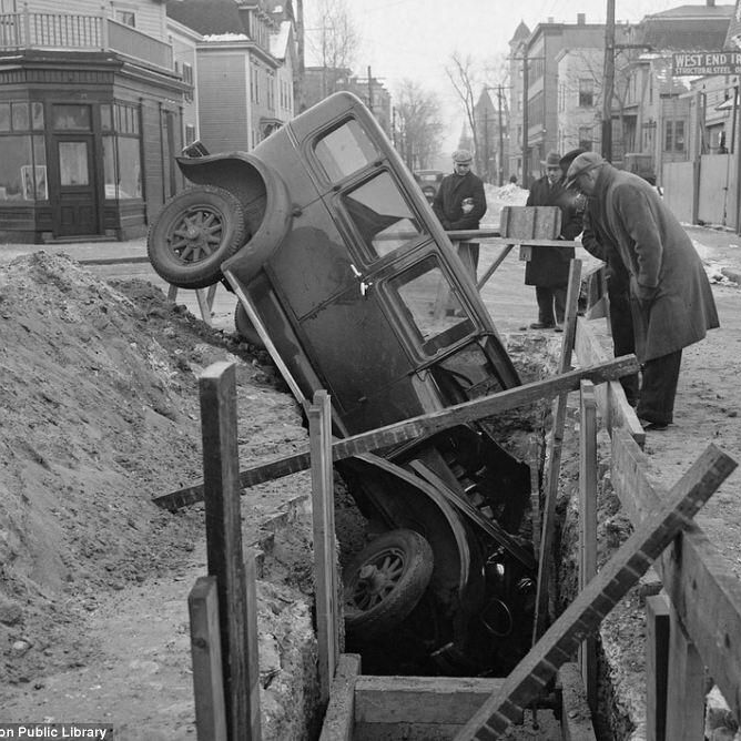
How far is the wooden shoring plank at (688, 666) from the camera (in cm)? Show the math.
Opposite edges: (674, 608), (669, 740)
Physical size ≈ 30.5 cm
Apparent size = √((674 − 669)² + (740 − 608)²) = 132 px
Focal length ≈ 1070 px
Distance from the camera = focal length × physical size ÷ apparent size = 1070 × 30.5 ÷ 132 = 247.2 cm
